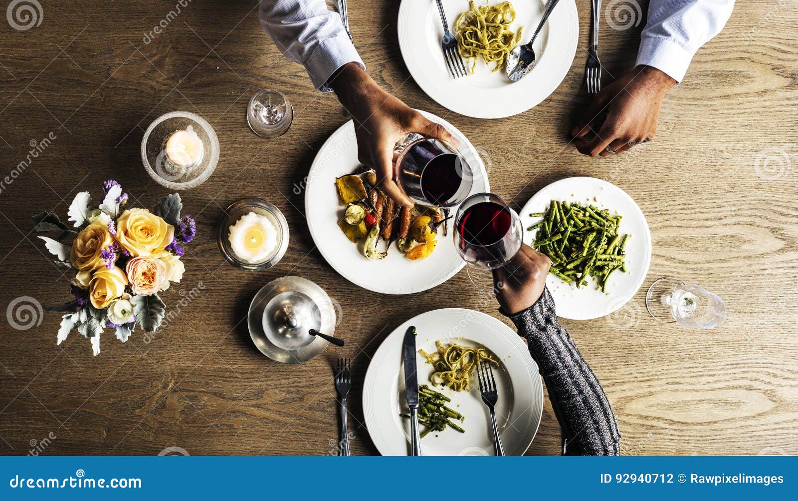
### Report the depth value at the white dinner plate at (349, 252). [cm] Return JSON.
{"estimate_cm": 86}

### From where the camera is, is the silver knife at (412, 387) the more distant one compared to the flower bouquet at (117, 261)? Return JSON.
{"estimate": true}

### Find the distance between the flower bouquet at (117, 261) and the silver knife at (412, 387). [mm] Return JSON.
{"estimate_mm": 446}

